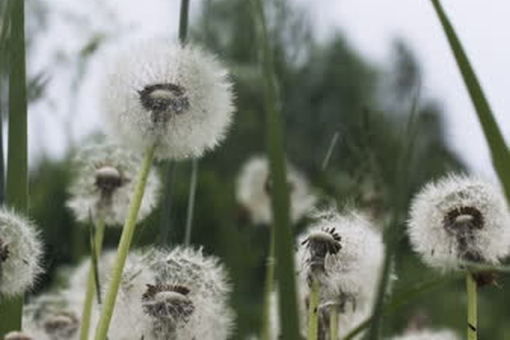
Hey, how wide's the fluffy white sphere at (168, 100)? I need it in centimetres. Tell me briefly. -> The fluffy white sphere at (168, 100) is approximately 4.5 centimetres in width.
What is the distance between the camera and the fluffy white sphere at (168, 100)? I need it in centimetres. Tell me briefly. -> Measured from the camera, the fluffy white sphere at (168, 100) is 49.9 centimetres away.
